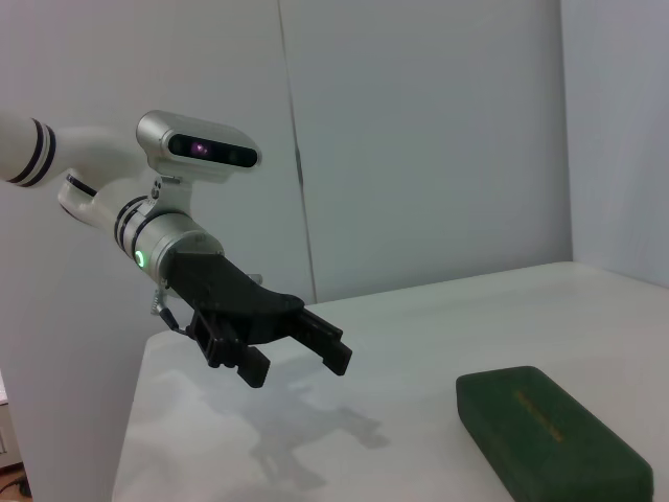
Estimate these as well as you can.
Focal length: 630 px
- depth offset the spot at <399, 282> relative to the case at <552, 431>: 489 millimetres.
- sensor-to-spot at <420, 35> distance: 801 millimetres.
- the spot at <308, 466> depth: 453 millimetres.
